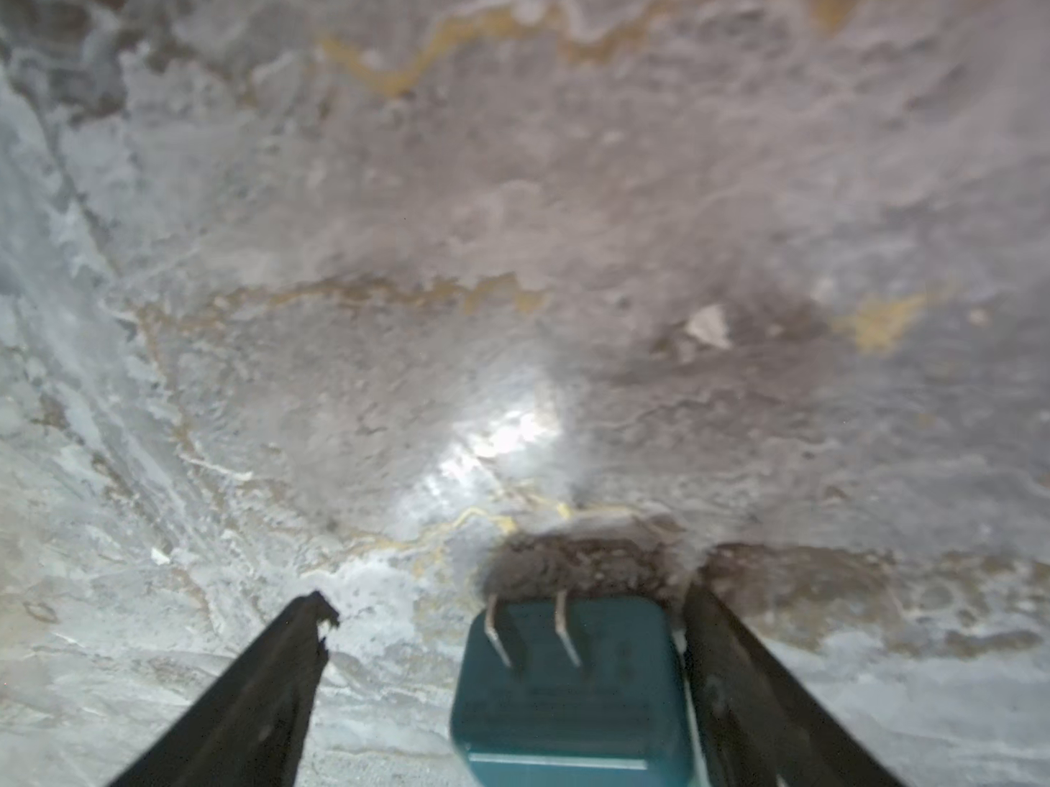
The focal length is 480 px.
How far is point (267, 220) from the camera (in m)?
0.074
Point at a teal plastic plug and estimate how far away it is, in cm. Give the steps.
Pixel: (569, 707)
Endpoints: (457, 691), (683, 691)
Size in the image = 683 - 457 = 226 px
True size ≈ 4.2 cm
Depth = focal length × true size / size in the image = 480 × 4.2 / 226 = 8.9 cm
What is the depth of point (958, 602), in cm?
8.2
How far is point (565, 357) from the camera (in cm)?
7.5
